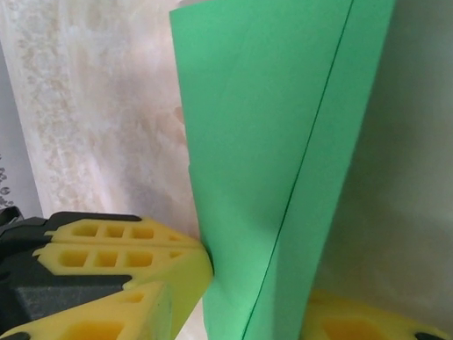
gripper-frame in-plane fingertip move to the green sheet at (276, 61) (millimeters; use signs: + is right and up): 13, 58
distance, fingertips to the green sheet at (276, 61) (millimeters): 63
